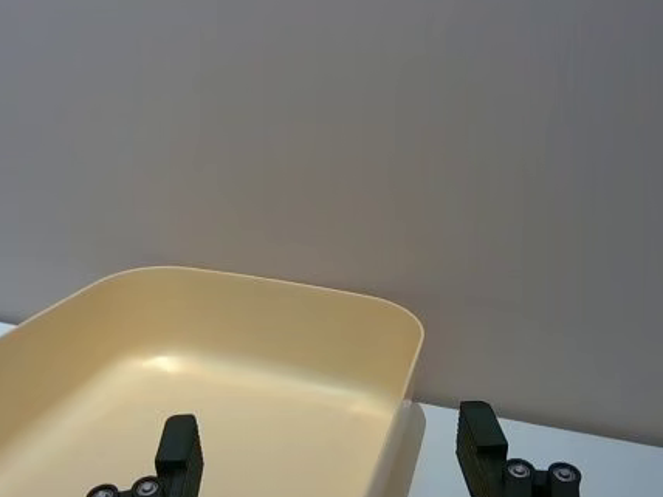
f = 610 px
**Question:** In three-dimensional space, how far apart are pixel (230, 260) and pixel (166, 34)? [inches] Round it.
**Answer:** 6

**Question:** Where along the depth axis is pixel (419, 71), counting from the camera? [inches] Round it.
**Answer:** 15

**Question:** How far apart are pixel (279, 466) and pixel (590, 310) in real space, point to point? [inches] Round it.
**Answer:** 9

**Question:** For this image, determine the depth of pixel (590, 310). [inches] Round it.
**Answer:** 16

**Question:** How far away from the viewer does pixel (166, 34) sit? [inches] Round it.
**Answer:** 16

**Question:** Tell me the distance from the camera to pixel (358, 344). [inches] Round it.
**Answer:** 17

